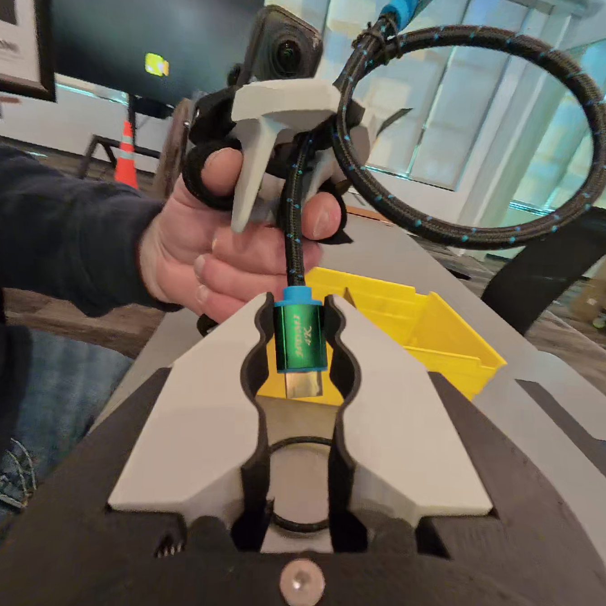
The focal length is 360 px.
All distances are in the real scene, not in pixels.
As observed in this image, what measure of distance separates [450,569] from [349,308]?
0.081 metres

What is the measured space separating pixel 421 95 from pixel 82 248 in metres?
5.343

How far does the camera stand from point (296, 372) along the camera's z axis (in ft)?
0.436

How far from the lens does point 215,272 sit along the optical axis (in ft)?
0.663

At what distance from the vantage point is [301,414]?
40.0cm

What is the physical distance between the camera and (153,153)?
371.2 centimetres

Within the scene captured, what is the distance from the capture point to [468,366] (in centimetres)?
39.9

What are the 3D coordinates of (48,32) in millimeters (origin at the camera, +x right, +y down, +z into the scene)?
(-410, -427, 624)

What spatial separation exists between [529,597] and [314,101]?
138 mm

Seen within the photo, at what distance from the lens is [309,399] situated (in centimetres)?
41.9

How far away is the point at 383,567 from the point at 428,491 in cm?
1.9

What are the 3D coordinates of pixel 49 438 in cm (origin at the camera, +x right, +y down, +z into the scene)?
(-22.1, 12.0, 30.4)

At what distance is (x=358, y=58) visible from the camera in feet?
0.465

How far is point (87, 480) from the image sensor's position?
6.4 cm

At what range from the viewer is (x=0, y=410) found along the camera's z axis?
11.36 inches

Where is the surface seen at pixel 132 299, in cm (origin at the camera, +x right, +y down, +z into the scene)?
(-13.7, 0.0, 29.1)
